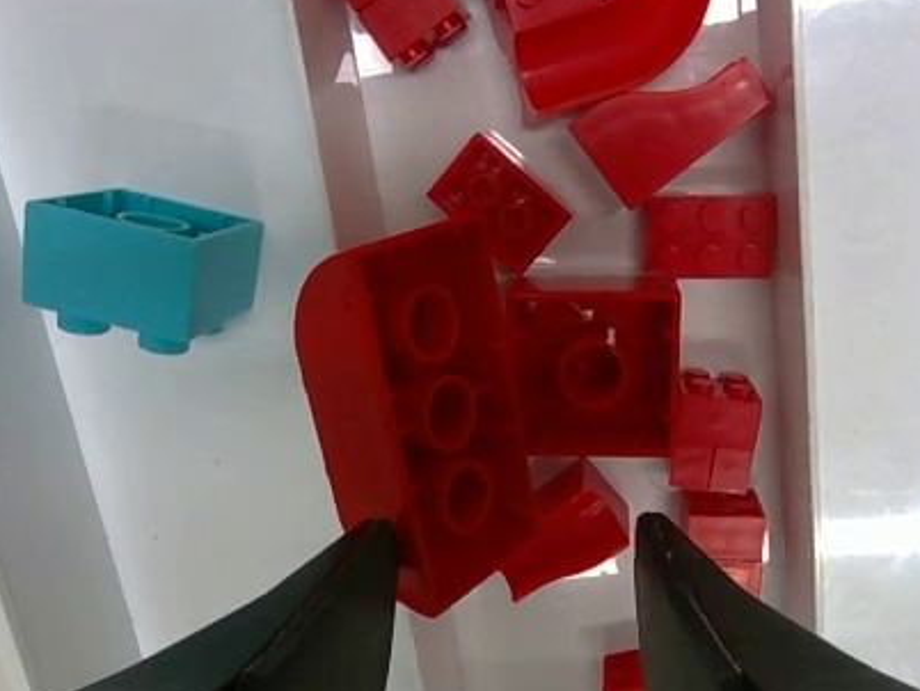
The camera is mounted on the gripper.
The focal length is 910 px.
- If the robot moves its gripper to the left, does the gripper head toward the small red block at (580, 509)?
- No.
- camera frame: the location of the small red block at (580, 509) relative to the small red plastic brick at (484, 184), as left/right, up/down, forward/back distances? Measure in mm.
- Right by 19 millimetres, then down by 64 millimetres, then forward by 15 millimetres.
